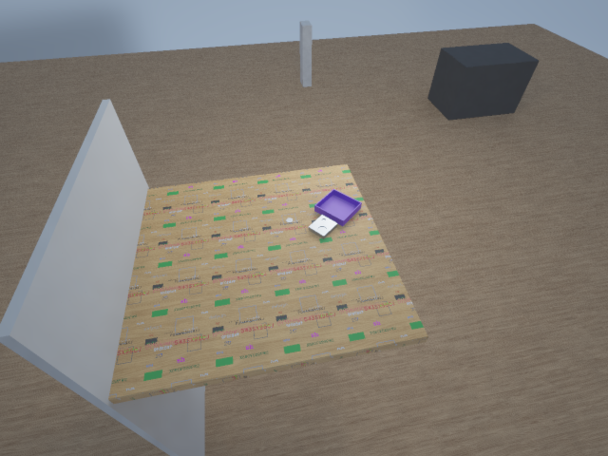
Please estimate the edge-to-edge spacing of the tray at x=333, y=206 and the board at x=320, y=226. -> Roughly 1.1 cm
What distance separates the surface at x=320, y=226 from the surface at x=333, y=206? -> Roughly 11.1 cm
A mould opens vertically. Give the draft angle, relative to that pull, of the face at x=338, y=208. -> Roughly 90 deg
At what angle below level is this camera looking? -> Roughly 47 deg
